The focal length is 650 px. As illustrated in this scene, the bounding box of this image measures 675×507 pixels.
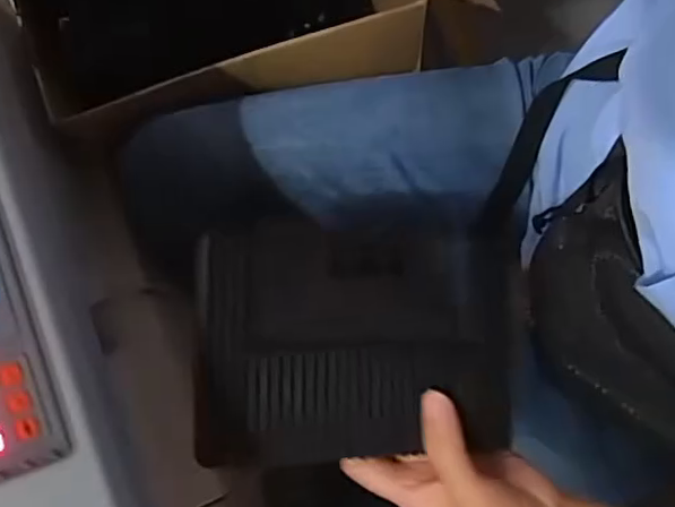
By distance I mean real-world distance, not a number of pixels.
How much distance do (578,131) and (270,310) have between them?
0.956 ft

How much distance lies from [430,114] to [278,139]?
0.411 ft

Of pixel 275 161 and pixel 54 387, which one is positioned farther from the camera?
pixel 275 161

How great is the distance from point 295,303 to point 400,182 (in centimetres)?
20.2

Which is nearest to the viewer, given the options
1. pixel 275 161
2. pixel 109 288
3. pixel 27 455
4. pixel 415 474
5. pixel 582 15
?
pixel 27 455

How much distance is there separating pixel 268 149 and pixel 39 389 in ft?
0.94

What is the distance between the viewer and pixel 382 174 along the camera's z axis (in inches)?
20.97

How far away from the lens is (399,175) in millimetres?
535

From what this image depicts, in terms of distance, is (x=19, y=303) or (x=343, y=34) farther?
(x=343, y=34)

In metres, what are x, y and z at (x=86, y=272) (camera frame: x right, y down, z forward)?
(-0.219, 0.016, 0.587)

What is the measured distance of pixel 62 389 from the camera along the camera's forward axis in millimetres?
274

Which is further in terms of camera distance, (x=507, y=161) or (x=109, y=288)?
(x=109, y=288)

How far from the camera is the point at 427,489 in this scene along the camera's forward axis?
387 mm

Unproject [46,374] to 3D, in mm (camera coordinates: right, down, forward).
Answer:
(-118, 49, 273)

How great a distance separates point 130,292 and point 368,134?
0.877 ft

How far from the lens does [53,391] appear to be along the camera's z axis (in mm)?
271

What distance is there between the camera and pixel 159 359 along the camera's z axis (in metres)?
0.64

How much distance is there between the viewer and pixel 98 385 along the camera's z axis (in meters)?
0.29

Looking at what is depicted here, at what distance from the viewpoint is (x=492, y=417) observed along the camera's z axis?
41.5cm

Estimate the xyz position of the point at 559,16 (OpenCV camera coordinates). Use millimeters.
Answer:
(374, -400, 1084)

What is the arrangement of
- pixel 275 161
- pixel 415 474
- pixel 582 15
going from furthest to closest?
pixel 582 15 → pixel 275 161 → pixel 415 474

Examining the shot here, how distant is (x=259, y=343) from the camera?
1.212 feet

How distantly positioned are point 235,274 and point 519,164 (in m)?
0.28
